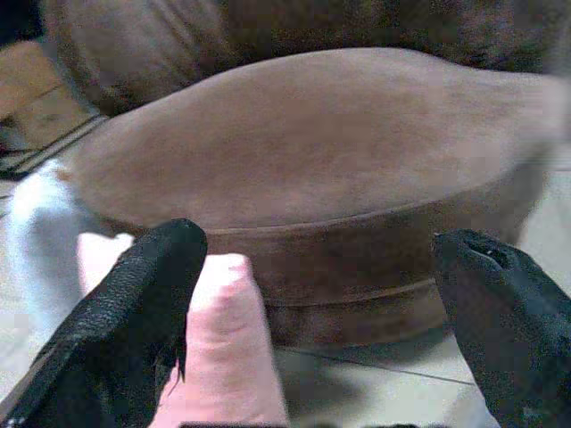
Query: The pink pillow at (x=227, y=349): more than 30 centimetres from the lens or not?
Result: Yes
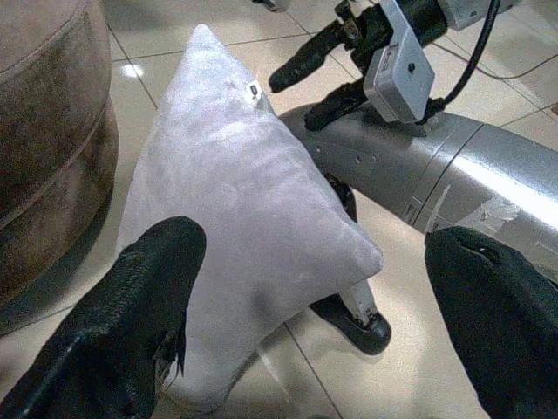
Query: The grey pillow at (x=245, y=227): more than 16 centimetres from the lens or not?
Result: Yes
